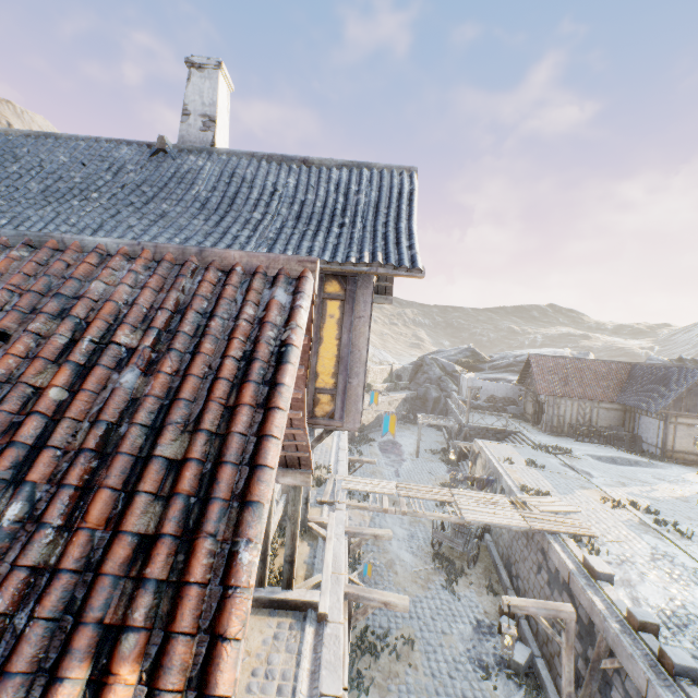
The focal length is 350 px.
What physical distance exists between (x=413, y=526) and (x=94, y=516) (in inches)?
714

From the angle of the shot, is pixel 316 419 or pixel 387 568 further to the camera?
pixel 387 568

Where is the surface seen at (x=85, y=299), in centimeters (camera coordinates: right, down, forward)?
(-212, -40, 281)

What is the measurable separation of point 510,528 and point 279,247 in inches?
444

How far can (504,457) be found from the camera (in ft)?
63.0

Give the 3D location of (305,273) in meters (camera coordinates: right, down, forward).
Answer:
(-0.40, -0.70, 3.21)

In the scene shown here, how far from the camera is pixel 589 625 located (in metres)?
8.55

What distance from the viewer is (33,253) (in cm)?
318

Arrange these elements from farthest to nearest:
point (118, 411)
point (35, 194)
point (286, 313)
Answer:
point (35, 194) > point (286, 313) > point (118, 411)

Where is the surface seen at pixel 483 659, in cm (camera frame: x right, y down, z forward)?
(396, 912, 1026)

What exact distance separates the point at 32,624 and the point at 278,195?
7.58m

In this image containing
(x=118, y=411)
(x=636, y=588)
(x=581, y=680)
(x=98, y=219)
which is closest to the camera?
(x=118, y=411)

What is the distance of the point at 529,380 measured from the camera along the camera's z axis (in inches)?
1212

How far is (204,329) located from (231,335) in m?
0.23

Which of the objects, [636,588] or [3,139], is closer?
[3,139]

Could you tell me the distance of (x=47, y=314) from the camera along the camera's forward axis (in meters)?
2.70

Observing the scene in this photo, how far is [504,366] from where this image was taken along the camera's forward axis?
152 ft

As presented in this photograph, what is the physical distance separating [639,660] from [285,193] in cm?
1172

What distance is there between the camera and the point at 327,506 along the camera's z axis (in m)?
11.8

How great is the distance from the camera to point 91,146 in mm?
8383

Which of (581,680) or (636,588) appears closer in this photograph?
(581,680)

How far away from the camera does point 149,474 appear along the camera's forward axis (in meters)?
2.04

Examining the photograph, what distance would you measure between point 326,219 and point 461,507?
10.4m
